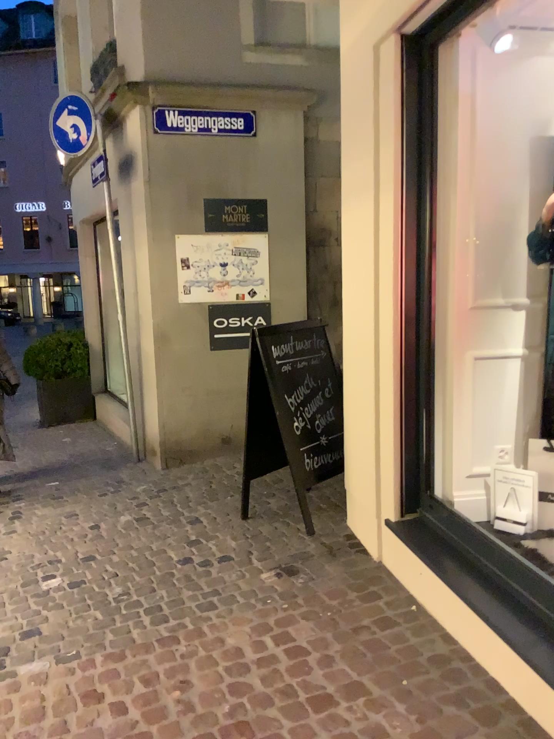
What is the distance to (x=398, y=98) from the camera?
2779 mm

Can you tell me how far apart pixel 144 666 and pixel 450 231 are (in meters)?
2.24

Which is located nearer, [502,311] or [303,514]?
[502,311]

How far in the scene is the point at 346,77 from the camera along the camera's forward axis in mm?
2893

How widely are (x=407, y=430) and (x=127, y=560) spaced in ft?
5.56

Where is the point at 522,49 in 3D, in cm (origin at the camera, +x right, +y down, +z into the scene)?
(108, -137, 267)

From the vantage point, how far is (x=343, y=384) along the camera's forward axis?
3.25 meters

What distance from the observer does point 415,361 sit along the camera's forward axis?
289 centimetres

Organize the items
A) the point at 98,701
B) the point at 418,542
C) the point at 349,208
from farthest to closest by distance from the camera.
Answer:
the point at 349,208
the point at 418,542
the point at 98,701

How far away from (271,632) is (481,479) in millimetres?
1185

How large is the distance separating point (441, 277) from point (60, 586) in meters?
2.43

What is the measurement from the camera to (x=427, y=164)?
2.75 metres

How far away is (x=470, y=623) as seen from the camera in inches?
89.0

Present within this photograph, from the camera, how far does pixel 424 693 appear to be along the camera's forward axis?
2.08m

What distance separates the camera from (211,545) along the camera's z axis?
3488mm

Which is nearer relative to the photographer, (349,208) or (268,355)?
(349,208)

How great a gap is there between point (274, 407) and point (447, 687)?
180 centimetres

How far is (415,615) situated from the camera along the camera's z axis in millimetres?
2578

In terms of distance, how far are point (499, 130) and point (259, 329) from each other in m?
1.72

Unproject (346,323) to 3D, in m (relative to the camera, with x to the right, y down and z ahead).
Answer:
(0.36, -0.19, 3.12)

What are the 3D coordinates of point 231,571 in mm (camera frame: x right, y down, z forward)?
(-232, 1083, 3143)

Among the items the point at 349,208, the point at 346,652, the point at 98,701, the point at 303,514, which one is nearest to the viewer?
the point at 98,701

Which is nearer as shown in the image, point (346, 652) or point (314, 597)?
point (346, 652)
